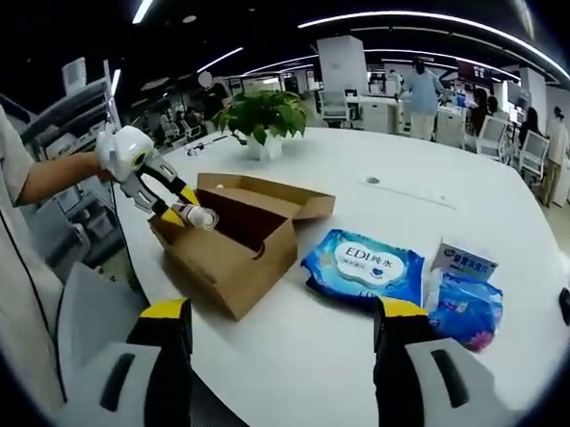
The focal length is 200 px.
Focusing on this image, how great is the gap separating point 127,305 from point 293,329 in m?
0.294

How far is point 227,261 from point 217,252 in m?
0.041

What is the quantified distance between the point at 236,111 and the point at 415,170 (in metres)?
0.659

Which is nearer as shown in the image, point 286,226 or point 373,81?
point 286,226

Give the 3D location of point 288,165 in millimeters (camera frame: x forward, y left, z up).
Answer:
(717, -12, 171)

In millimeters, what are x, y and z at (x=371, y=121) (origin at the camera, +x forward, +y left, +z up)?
(2714, -1337, 1422)

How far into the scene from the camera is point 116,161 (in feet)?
0.632

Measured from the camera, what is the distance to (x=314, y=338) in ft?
0.758

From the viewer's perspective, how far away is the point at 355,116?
308.5 centimetres

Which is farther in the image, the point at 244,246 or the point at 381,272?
the point at 244,246

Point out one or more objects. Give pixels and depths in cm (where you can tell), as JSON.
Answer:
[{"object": "white table", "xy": [300, 370], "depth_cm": 19.5}, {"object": "smaller blue packet", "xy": [466, 301]}, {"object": "small white box", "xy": [464, 263]}, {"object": "bottle", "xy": [197, 215], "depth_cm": 27.8}]

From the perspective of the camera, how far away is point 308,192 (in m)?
0.460

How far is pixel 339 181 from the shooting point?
567 mm

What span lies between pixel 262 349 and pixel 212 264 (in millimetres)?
197

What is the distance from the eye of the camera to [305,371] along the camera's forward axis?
0.633 ft

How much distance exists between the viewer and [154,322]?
7.4 centimetres

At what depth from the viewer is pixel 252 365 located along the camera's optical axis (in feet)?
0.678

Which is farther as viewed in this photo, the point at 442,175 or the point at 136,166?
the point at 442,175
